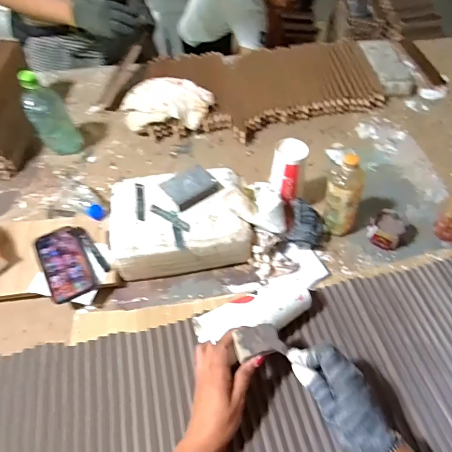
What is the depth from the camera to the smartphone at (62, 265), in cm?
72.0
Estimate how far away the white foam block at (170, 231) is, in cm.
75.2
